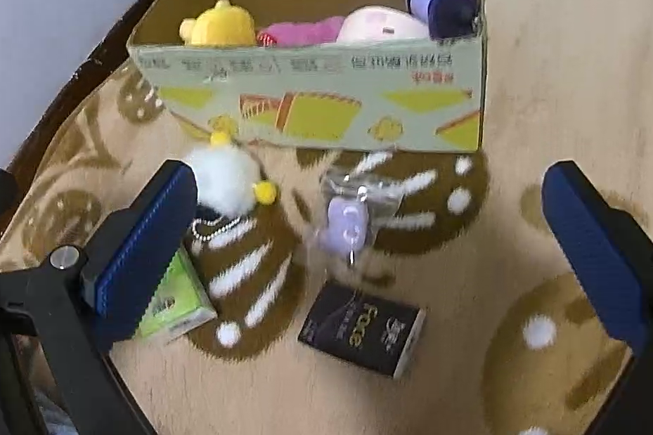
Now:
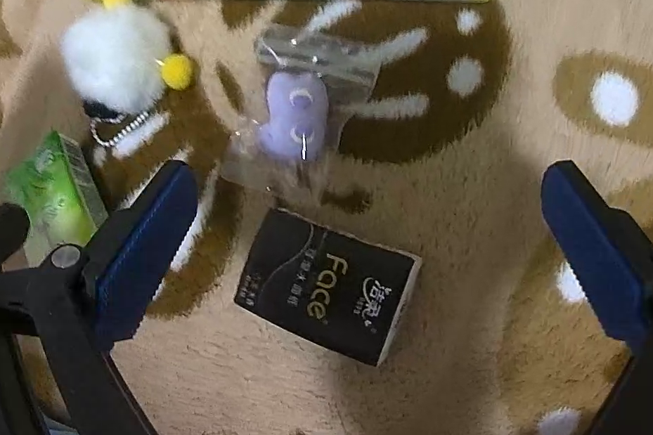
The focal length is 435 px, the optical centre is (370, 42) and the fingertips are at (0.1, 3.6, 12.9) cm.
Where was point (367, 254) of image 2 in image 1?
[390, 307]
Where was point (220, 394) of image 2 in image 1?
[273, 413]
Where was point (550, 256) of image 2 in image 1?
[517, 316]
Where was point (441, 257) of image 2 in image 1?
[440, 313]
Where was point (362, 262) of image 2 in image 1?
[387, 311]
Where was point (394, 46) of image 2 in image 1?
[413, 182]
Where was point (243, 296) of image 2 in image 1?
[305, 334]
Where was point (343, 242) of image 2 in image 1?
[375, 300]
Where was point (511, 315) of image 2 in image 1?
[490, 356]
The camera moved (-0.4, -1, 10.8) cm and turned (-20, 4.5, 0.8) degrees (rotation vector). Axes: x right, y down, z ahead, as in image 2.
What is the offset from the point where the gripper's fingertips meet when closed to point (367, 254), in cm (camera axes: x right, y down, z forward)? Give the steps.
Same point in image 1: (390, 307)
Lens distortion: too large to triangulate
Estimated depth ≈ 14.5 cm
Right of the camera ≈ -0.1 cm
Down from the camera ≈ 7.8 cm
From the fingertips = (right, down, depth) − fingertips = (-0.1, 7.8, 14.5) − (0.1, 3.6, 12.9) = (-0.2, 4.2, 1.6) cm
Would the fingertips close on that exact spot? no
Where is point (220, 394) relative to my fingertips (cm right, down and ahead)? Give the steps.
Same point in image 1: (273, 413)
Lens distortion: too large to triangulate
Estimated depth ≈ 14.3 cm
Right of the camera ≈ -7.0 cm
Down from the camera ≈ 16.4 cm
From the fingertips = (right, down, depth) − fingertips = (-7.0, 16.4, 14.3) − (0.1, 3.6, 12.9) = (-7.1, 12.8, 1.4) cm
Would the fingertips close on that exact spot? no
